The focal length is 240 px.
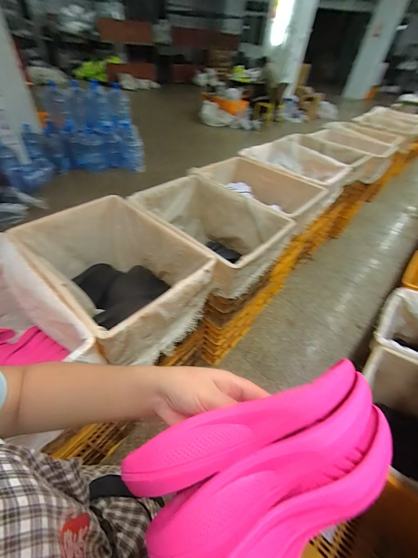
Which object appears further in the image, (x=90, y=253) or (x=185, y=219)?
(x=185, y=219)

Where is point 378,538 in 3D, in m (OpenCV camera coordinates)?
(0.591, 0.903, 0.829)

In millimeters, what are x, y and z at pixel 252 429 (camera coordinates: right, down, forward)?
(38, 134, 212)

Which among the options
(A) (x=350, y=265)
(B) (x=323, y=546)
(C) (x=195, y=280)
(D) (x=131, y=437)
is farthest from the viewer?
(A) (x=350, y=265)

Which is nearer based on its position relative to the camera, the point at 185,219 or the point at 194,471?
the point at 194,471

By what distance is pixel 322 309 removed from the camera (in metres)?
1.80

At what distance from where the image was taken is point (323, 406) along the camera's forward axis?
20.5cm

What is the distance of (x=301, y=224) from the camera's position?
1269 mm

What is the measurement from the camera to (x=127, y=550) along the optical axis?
317mm

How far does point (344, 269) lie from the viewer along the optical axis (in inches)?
78.48

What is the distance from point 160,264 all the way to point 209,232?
43.1 centimetres

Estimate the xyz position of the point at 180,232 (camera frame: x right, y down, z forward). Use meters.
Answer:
(-0.112, -0.184, 0.948)

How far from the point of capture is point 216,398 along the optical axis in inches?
9.78

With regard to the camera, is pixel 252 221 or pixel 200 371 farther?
pixel 252 221

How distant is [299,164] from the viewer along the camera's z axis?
1.74 meters

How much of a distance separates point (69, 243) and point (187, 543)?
46.72 inches

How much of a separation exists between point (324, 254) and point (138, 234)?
5.657ft

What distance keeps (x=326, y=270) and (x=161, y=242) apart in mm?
1513

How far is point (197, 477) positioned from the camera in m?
0.19

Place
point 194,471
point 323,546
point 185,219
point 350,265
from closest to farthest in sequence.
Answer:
point 194,471, point 323,546, point 185,219, point 350,265

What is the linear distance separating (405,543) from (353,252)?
187.6cm

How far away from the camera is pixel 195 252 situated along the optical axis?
0.91 meters

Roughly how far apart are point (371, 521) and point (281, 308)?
118.0cm
